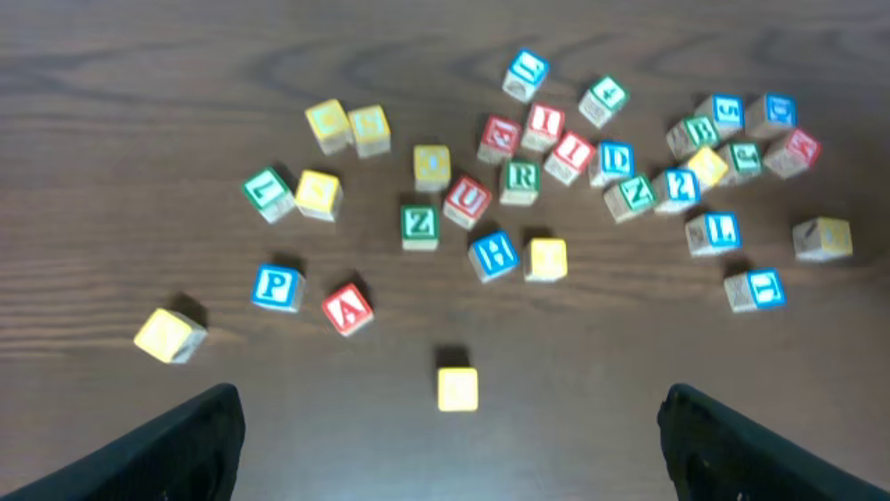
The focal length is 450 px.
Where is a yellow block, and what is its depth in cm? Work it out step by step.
Pixel: (366, 117)
Edge pixels: (351, 129), (385, 119)
Size in pixels = √((385 - 351)² + (129 - 119)²) = 35 px
True size ≈ 3.0 cm
Depth = focal length × true size / size in pixels = 450 × 3.0 / 35 = 38.6 cm
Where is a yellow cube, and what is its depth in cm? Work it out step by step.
Pixel: (459, 377)
Edge pixels: (458, 368), (458, 411)
Size in pixels = 411 - 368 = 43 px
True size ≈ 3.2 cm
Depth = focal length × true size / size in pixels = 450 × 3.2 / 43 = 33.5 cm
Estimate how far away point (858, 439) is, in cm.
39.5
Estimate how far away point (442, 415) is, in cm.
36.7
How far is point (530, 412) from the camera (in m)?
0.374
